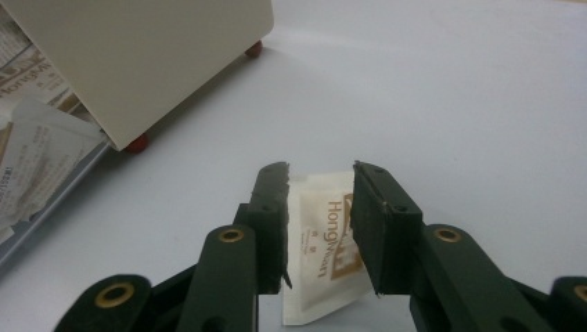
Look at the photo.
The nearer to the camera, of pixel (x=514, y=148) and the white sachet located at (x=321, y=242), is the white sachet located at (x=321, y=242).
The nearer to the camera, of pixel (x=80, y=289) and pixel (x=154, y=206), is pixel (x=80, y=289).
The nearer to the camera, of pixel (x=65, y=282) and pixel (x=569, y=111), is pixel (x=65, y=282).
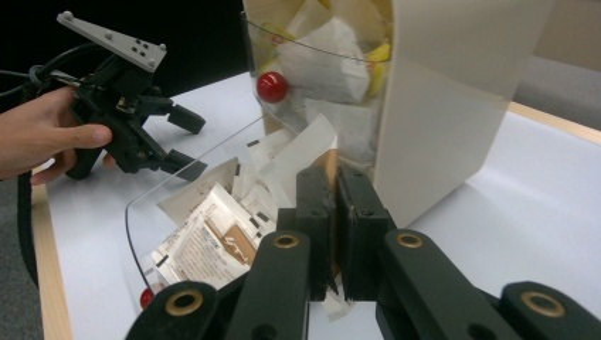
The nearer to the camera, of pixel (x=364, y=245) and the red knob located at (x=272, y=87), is pixel (x=364, y=245).
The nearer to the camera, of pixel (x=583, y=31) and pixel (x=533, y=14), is pixel (x=533, y=14).
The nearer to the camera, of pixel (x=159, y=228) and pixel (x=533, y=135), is pixel (x=159, y=228).
